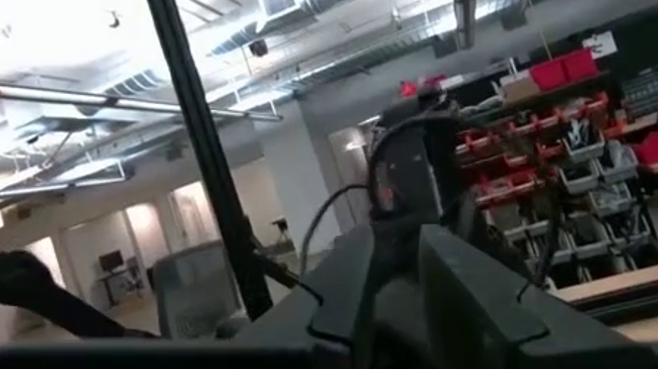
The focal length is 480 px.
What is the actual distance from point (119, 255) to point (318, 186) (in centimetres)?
212.6

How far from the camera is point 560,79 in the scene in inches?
80.36

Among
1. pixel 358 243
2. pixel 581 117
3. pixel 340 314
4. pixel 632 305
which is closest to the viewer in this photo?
pixel 340 314

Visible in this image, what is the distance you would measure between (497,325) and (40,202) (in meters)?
5.718

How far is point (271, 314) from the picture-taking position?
0.066m

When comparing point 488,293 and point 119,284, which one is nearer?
point 488,293

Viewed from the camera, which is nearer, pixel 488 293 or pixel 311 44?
pixel 488 293

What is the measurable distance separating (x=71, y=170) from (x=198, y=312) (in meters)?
3.185

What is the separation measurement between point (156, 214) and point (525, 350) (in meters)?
5.190

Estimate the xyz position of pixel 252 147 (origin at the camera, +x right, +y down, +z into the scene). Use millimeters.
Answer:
(-811, -407, 5126)

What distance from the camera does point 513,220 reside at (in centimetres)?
226.3

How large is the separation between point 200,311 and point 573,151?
2.018 meters

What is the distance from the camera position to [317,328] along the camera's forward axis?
61mm

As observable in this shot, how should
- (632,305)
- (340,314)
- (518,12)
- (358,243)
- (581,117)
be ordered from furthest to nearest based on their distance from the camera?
1. (518,12)
2. (581,117)
3. (632,305)
4. (358,243)
5. (340,314)

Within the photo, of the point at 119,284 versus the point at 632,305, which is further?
the point at 119,284

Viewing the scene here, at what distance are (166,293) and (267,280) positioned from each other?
79.78 inches

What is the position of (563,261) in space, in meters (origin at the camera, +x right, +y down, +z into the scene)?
(1.069, 0.349, 2.127)

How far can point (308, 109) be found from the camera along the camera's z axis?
16.629 ft

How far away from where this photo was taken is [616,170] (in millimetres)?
1956

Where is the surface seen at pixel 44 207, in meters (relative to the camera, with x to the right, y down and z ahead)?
(-2.898, 0.226, 4.945)

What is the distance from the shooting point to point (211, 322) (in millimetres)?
2590

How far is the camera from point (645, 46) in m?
3.516

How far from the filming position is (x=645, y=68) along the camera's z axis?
3508mm
